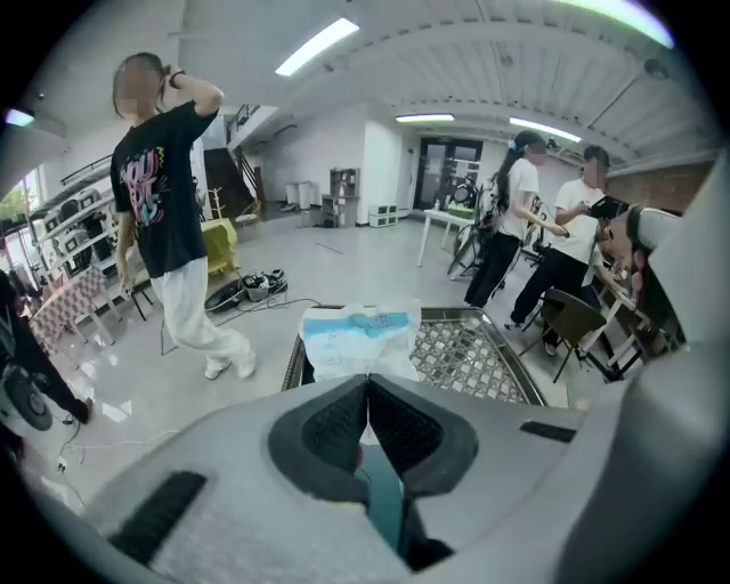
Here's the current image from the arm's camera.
[request] Looking at this photo, is the spot at (307, 215) or the spot at (445, 273) farther from where the picture was taken? Answer in a sentence.
[reply] I'd go with the spot at (307, 215).
[request] Determine whether the spot at (453, 203) or the spot at (262, 329) is closer to the camera. Tell me briefly.
[reply] Looks like the spot at (262, 329).
[request] What's the distance to the spot at (404, 148) from the camera position? Tell me briefly.
[reply] 12.6 ft from the camera.
[request] I need the actual distance from the spot at (453, 203) to the spot at (307, 215), not the on-screen one. Tell me briefly.
[reply] ~10.8 ft
[request] Compute the depth of the spot at (456, 349) in camera coordinates. Answer in a sentence.
[reply] It's about 1.5 ft away.
[request] Report the depth value at the spot at (285, 213). Tell me briefly.
[reply] Looks like 12.9 ft.
